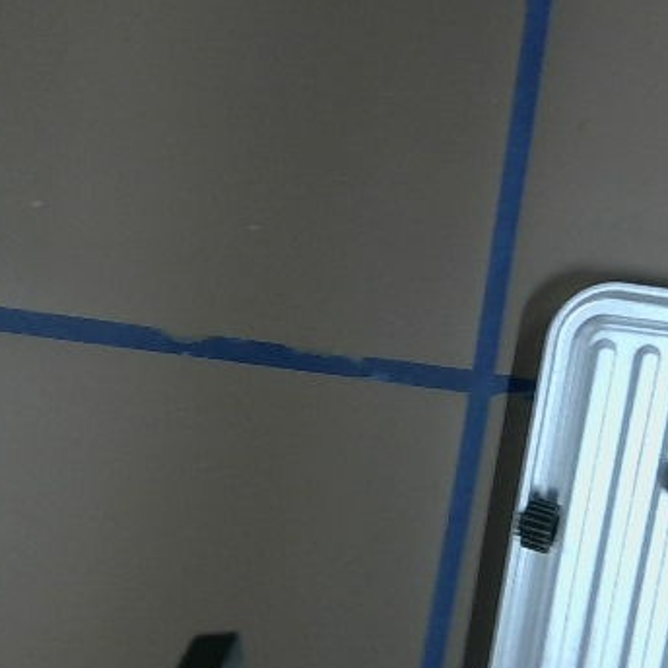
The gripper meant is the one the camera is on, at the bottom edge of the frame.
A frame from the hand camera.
sideways and vertical correction to aim the gripper at the ribbed metal tray located at (x=641, y=663)?
right by 3.0 inches, down by 4.9 inches
Camera distance of the ribbed metal tray located at (x=641, y=663)?
around 16.2 inches
